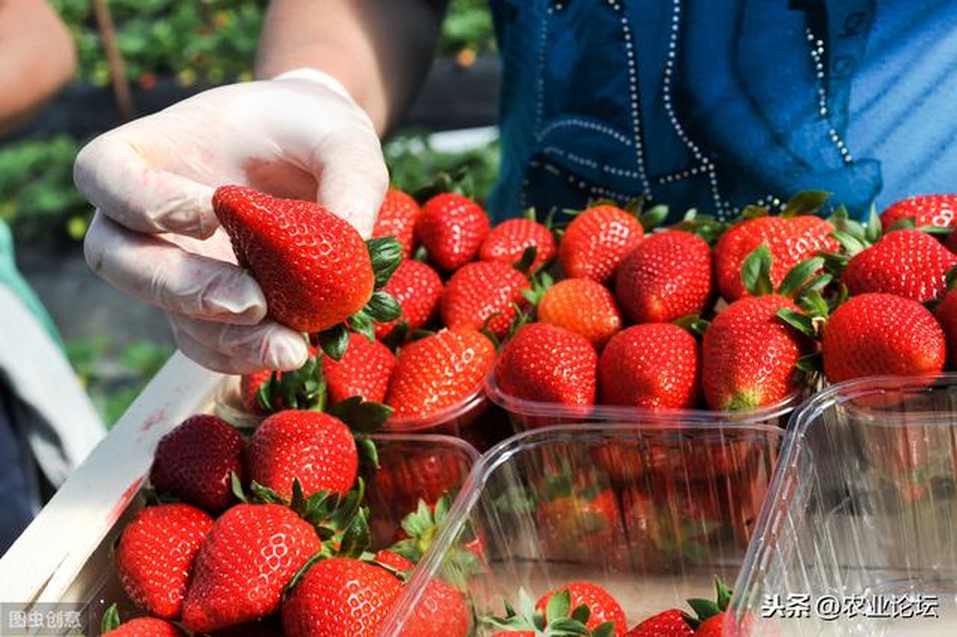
The white plastic glove at pixel 184,225 is how far from the camera?
A. 0.309 meters
B. 0.086 meters
C. 0.163 meters
D. 0.587 meters
Answer: D. 0.587 meters
Straight-line distance, the strawberry at pixel 298,256 to the clear plastic container at pixel 625,413?
A. 0.126 meters
B. 0.058 meters
Answer: A. 0.126 meters
How far is point 298,323 to the white plastic glove at pixel 184,225?
A. 0.052 meters
B. 0.030 meters
Answer: A. 0.052 meters
Distance of point 298,323 from camera < 1 meter?
A. No
B. Yes
Answer: B. Yes
Camera-to-point 432,420 range?
A. 0.244 meters
B. 0.392 meters
C. 0.151 meters
D. 0.632 meters
Answer: D. 0.632 meters
